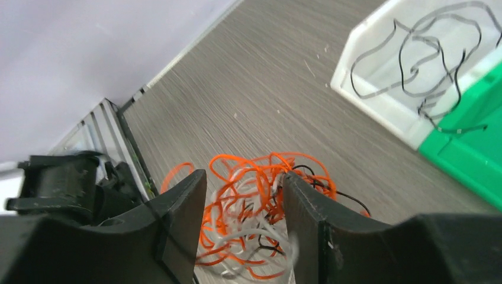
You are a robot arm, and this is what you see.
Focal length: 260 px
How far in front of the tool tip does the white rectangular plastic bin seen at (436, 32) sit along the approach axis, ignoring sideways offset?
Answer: Around 0.222 m forward.
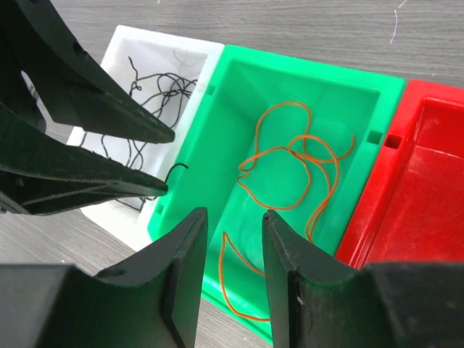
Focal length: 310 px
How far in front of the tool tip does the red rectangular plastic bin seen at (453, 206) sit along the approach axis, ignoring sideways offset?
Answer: Around 0.036 m forward.
